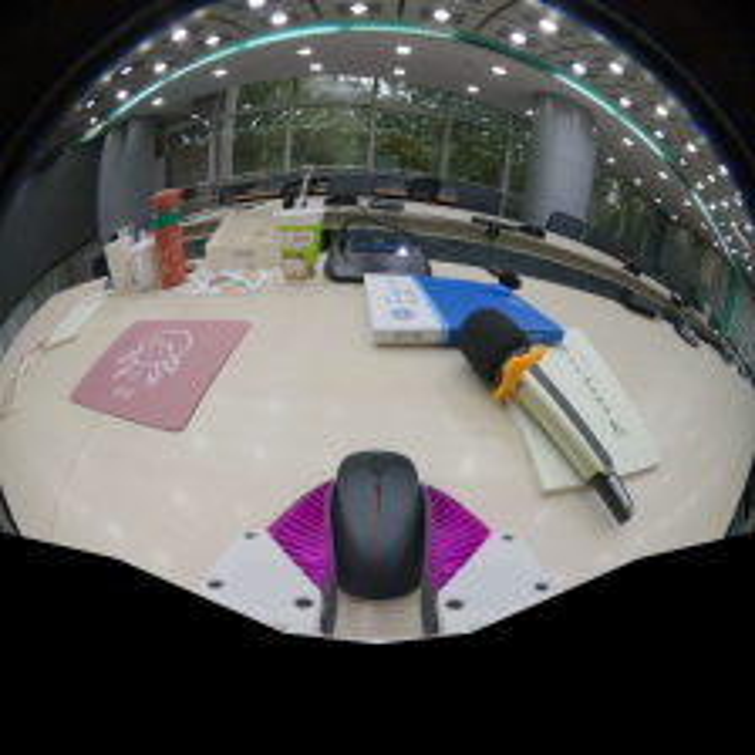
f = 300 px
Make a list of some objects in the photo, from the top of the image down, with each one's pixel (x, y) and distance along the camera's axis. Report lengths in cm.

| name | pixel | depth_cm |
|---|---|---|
| green snack container | [298, 227] | 43.5 |
| beige storage box | [247, 237] | 58.4 |
| red bottle | [170, 251] | 46.3 |
| black foam microphone | [507, 278] | 48.7 |
| blue and white book | [402, 308] | 39.7 |
| black conference microphone | [493, 345] | 27.7 |
| pale green notepad | [574, 365] | 35.4 |
| pink mouse pad | [156, 372] | 29.1 |

